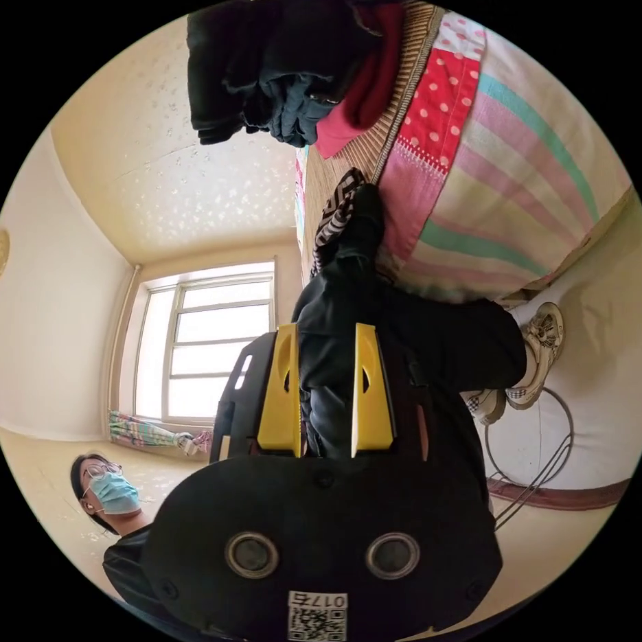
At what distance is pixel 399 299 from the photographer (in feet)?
0.901

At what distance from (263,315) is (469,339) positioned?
2361 mm

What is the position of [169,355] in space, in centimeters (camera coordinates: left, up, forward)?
(200.8, -43.0, 203.8)

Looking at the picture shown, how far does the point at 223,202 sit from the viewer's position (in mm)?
1808

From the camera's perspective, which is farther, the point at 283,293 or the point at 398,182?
the point at 283,293

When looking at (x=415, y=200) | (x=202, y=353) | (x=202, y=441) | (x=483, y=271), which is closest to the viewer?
(x=415, y=200)

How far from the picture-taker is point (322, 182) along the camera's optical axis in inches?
22.52

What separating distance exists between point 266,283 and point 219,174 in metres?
1.534

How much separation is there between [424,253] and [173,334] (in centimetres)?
290.9

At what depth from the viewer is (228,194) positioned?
173.9 cm

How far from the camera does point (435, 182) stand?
132mm

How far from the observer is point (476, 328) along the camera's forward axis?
10.94 inches

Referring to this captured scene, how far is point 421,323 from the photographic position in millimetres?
255

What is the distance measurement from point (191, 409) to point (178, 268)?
196.9cm

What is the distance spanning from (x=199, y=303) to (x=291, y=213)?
5.777ft

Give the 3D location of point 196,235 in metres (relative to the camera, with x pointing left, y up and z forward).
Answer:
(1.672, 1.176, 2.121)

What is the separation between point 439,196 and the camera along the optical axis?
0.141 m

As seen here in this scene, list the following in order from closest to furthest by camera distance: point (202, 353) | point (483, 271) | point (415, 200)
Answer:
point (415, 200) → point (483, 271) → point (202, 353)

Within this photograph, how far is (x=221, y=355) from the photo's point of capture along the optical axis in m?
2.146

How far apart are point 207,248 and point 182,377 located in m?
1.808

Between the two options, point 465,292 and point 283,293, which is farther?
point 283,293

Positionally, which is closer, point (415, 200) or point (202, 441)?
point (415, 200)

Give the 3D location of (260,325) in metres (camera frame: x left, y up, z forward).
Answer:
(0.764, -0.056, 2.340)
